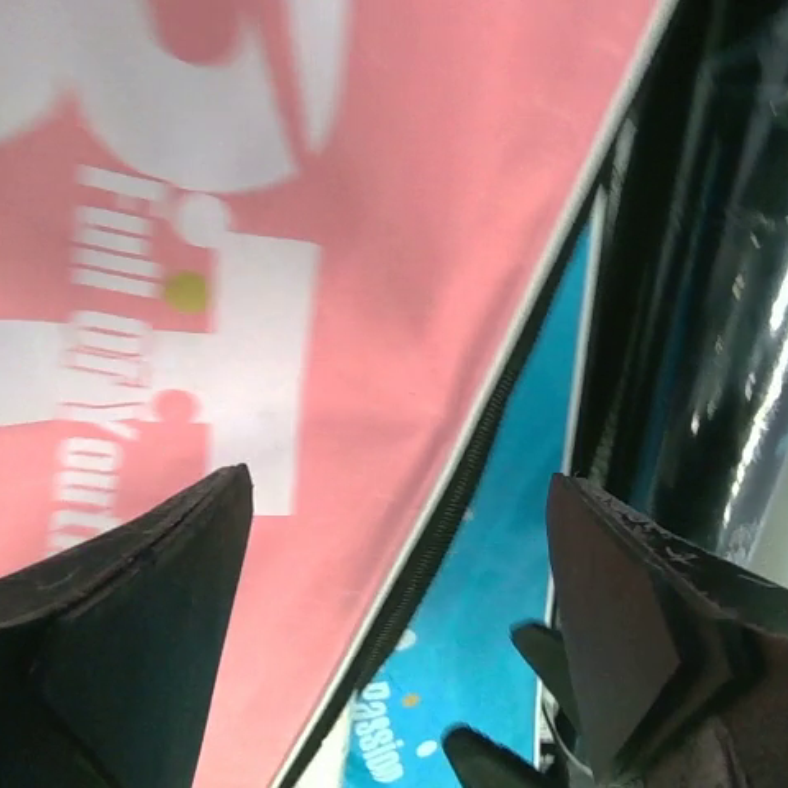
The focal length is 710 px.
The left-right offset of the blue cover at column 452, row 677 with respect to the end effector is 2.2 centimetres to the right.
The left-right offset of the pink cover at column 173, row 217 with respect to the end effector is 5.4 centimetres to the left.
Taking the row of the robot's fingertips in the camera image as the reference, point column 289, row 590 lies below it.
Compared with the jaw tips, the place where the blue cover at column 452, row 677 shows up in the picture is lower.
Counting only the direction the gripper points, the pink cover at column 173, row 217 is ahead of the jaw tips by 6.0 centimetres.
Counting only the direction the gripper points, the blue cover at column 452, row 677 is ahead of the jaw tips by 2.4 centimetres.
